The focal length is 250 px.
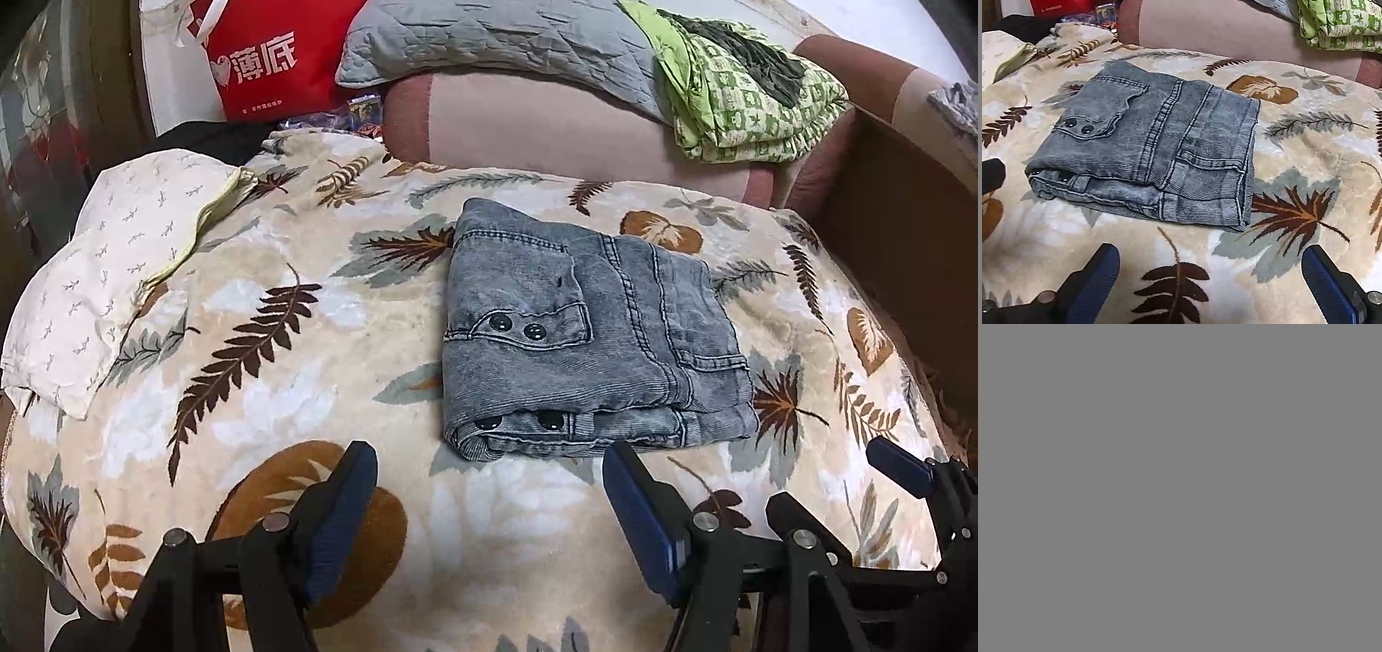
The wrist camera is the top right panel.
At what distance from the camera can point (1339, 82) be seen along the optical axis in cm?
49.0

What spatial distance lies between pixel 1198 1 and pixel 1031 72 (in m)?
0.441

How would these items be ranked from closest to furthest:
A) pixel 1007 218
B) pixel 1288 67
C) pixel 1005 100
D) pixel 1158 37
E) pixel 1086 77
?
1. pixel 1007 218
2. pixel 1005 100
3. pixel 1086 77
4. pixel 1288 67
5. pixel 1158 37

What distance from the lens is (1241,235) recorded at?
0.210 meters

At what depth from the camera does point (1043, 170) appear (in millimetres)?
210

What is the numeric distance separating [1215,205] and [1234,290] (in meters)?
0.072

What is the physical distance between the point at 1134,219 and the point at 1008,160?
0.673 feet

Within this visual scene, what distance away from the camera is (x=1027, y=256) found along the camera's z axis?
181 millimetres

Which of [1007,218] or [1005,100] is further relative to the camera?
[1005,100]

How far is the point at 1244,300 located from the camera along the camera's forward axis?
164mm

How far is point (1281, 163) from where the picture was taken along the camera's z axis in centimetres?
27.1

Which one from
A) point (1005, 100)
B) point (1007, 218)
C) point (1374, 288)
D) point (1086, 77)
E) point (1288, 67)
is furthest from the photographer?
point (1288, 67)

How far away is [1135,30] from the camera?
0.622m

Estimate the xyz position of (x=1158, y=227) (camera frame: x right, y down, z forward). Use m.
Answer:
(-0.021, 0.058, 0.214)

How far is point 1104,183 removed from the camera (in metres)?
0.207

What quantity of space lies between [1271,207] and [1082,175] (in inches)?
7.17

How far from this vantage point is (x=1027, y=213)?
214mm

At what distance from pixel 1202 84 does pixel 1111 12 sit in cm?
53.3

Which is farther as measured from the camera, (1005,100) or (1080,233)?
(1005,100)

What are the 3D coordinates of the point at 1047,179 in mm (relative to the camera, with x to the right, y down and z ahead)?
(-126, 15, 206)

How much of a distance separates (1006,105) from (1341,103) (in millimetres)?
634

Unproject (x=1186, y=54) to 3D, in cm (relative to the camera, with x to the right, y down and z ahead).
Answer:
(0.7, -25.4, 54.6)

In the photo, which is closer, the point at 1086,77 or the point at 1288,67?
the point at 1086,77
